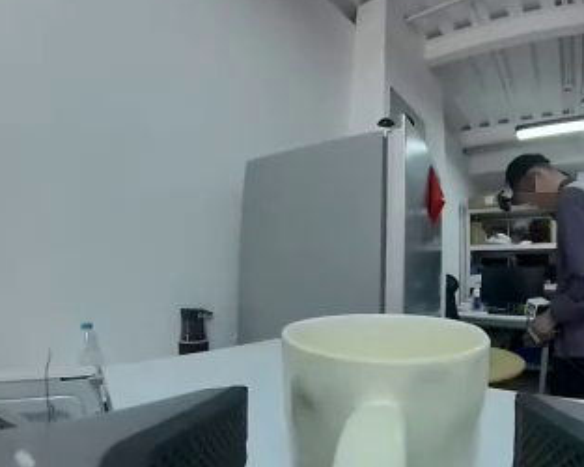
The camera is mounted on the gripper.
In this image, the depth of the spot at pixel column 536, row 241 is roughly 2.265 m.
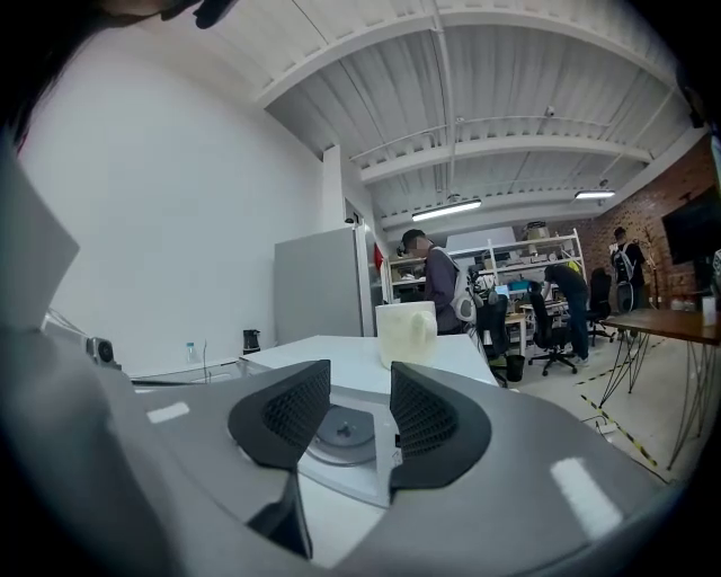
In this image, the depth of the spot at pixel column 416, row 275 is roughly 3.368 m.
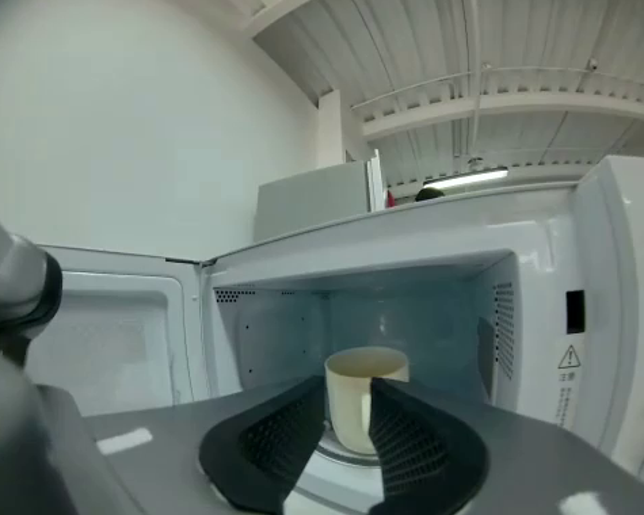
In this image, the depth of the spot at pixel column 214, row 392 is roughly 0.199 m.
